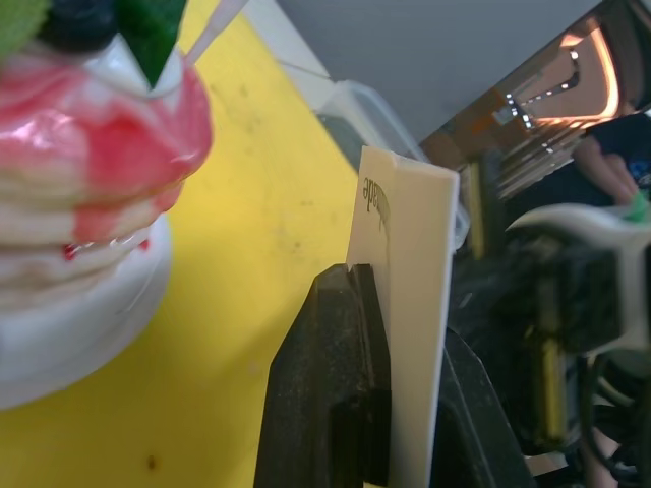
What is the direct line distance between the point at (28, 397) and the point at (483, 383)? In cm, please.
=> ~10.0 centimetres
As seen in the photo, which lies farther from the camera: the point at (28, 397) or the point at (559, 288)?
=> The point at (559, 288)
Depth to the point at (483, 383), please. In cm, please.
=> ~6.1 centimetres
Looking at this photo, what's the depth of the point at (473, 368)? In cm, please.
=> ~6.2 centimetres
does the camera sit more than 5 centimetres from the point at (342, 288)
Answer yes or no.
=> Yes
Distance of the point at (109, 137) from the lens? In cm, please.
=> ~8.0 centimetres
